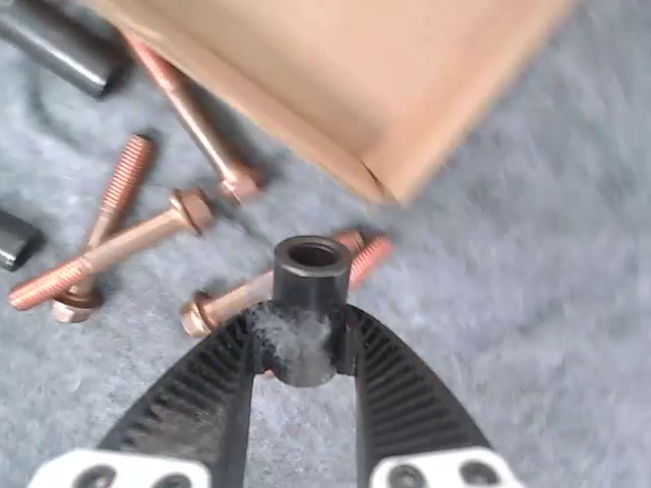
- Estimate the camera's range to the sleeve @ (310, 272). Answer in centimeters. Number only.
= 10.5
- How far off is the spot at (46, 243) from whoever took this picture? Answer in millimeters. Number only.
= 172
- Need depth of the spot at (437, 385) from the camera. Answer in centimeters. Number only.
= 9.5
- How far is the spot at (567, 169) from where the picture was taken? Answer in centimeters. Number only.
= 16.7
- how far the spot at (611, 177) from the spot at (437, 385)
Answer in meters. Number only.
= 0.120
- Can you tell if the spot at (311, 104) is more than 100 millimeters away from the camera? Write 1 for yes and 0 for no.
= 1
